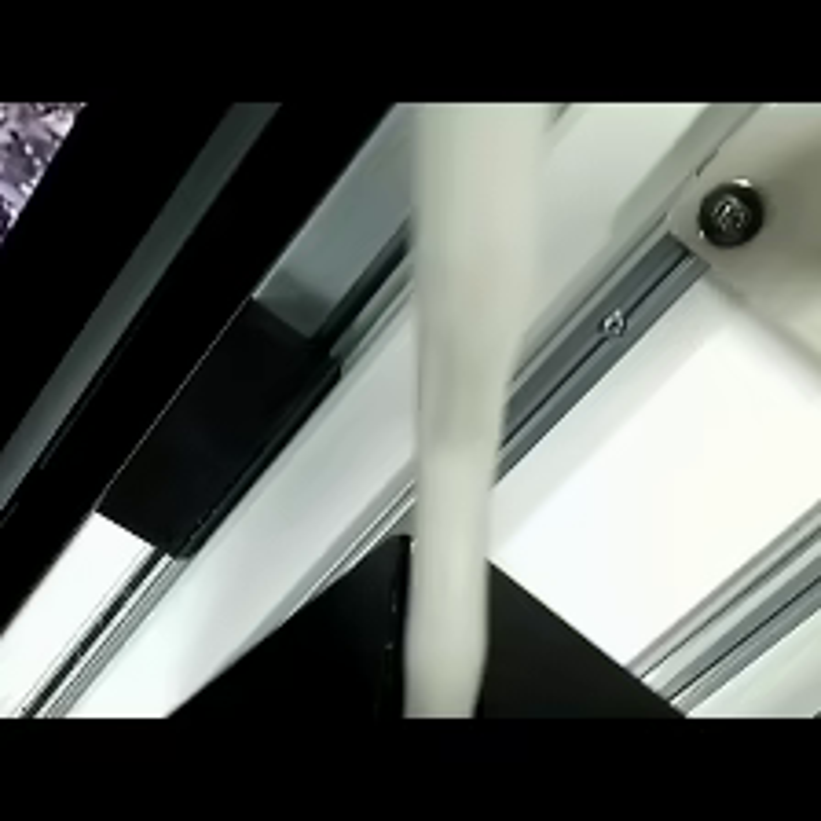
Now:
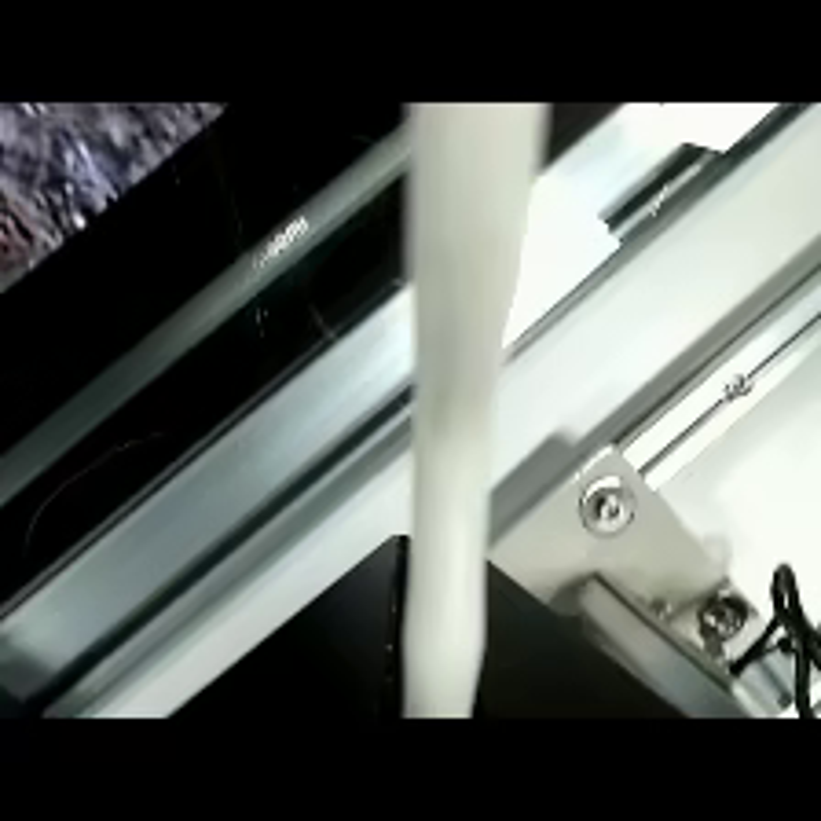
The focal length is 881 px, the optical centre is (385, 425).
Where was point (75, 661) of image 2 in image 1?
[337, 302]
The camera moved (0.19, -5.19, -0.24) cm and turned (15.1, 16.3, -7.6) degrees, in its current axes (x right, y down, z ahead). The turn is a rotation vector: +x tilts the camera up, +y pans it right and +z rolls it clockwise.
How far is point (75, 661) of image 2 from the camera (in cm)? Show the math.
Same point in image 1: (337, 302)
Lens distortion: small
Without the rotation = (337, 302) rotated by (-15.1, -16.3, 7.6) degrees = (76, 513)
Parallax in y = 513 - 661 = -148 px
Pixels from centre = 513 - 425 = 88 px
Depth = (focal length * move down - pixels from centre * move ahead) / parallax = (881 * (-5.19) - 88 * (-0.24)) / (-148) = (-4572.39 - (-21.12)) / (-148) = -4551.27 / (-148) = 30.8 cm
